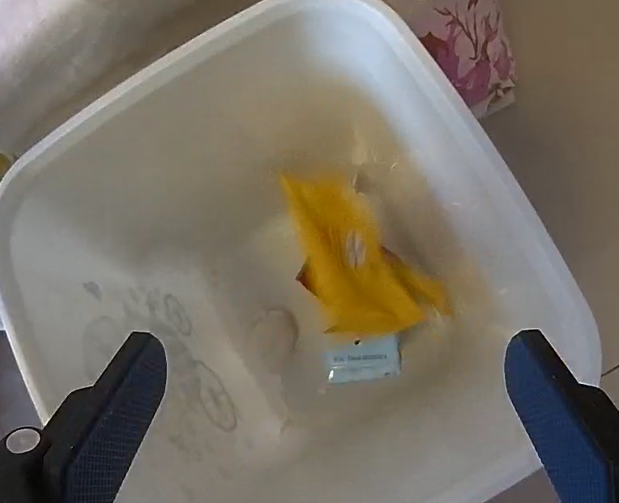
Question: Could you estimate how far the point at (406,328) is from the camera? Round it. Use a full sentence.
Answer: The camera sees the point at (406,328) at a depth of 14 inches.

Question: What's the length of the vector from the yellow wrapper near (356,260) to the white bin near (203,47)? Round it. Use a full sentence.
Answer: The segment joining the yellow wrapper near (356,260) and the white bin near (203,47) has a length of 8 inches.

Question: Looking at this photo, what's the depth of the yellow wrapper near (356,260)? Round it. Use a full sentence.
Answer: In camera coordinates, the yellow wrapper near (356,260) has a depth of 14 inches.

Question: I'd like to know which is nearer the camera: the point at (531,222) or the white bin near (203,47). Use a full sentence.
Answer: Between the point at (531,222) and the white bin near (203,47), the one closer to the camera is the point at (531,222).

Question: Can you tell how far the point at (206,130) is from the camera? Round it. Use a full sentence.
Answer: The point at (206,130) lies at roughly 10 inches from the camera.

Question: Which is closer to where the photo was taken from, the point at (610,223) or the point at (427,500)? Use a full sentence.
Answer: Between the point at (610,223) and the point at (427,500), the one more in the foreground is the point at (427,500).

Question: How far from the camera would you say the point at (137,391) is? Round it. Use a full sentence.
Answer: The estimated depth of the point at (137,391) from the camera is 4 inches.

Question: How far is the point at (114,343) from where the picture was taken? Round it. Use a full sentence.
Answer: In camera coordinates, the point at (114,343) has a depth of 11 inches.

